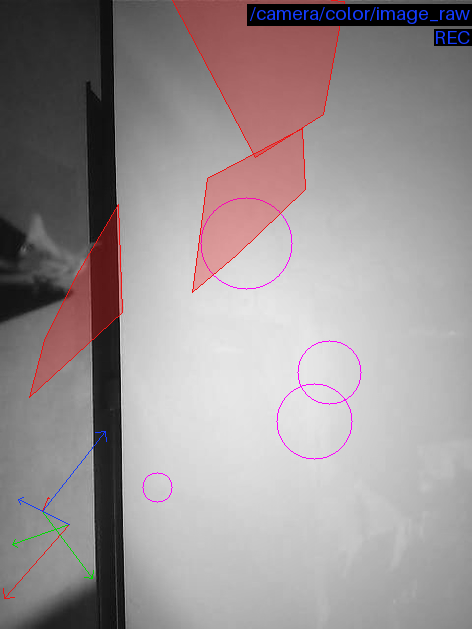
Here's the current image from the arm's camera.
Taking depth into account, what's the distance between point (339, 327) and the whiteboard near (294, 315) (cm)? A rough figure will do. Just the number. 4
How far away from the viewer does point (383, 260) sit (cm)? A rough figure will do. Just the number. 38
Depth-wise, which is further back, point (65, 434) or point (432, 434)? point (65, 434)
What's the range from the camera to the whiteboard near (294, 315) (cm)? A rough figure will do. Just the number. 41
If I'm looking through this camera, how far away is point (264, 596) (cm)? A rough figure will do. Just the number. 41
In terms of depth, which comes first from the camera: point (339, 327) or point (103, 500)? point (339, 327)
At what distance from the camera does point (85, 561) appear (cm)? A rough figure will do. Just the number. 43
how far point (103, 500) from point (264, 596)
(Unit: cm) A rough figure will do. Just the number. 18
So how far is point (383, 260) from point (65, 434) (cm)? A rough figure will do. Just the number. 33
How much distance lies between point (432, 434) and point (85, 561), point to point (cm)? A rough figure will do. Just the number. 34
